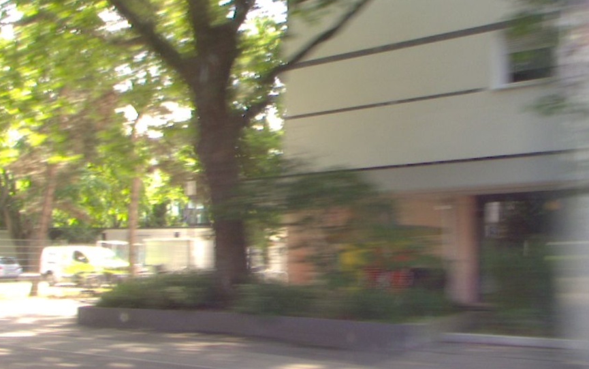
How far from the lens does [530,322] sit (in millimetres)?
8862

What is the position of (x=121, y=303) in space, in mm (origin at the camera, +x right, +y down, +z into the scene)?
(-3090, 2068, 12008)

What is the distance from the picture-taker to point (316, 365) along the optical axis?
7546 mm

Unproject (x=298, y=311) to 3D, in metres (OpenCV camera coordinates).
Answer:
(0.07, 1.81, 9.79)

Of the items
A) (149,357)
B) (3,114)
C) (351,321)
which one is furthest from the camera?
(3,114)

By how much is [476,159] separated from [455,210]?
1226mm

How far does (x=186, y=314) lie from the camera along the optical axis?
10.7m

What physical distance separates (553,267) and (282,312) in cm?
393

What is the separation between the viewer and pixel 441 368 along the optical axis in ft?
23.8

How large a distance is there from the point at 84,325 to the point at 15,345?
2222 millimetres

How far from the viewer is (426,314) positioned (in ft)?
30.8

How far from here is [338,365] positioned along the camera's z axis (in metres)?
7.52

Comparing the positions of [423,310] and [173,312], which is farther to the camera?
[173,312]

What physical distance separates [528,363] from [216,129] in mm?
6434

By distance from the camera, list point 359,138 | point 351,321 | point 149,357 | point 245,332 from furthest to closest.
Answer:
point 359,138 > point 245,332 > point 351,321 > point 149,357

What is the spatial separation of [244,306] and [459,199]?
7.40 meters

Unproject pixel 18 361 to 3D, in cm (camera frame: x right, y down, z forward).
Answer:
(-346, 215, 840)

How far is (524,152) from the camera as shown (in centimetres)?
1481

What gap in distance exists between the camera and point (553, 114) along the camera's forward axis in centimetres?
924

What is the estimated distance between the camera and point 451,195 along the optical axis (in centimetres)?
1557

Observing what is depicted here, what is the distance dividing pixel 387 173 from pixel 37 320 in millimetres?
7694

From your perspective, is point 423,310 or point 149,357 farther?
point 423,310

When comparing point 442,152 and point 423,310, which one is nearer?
point 423,310
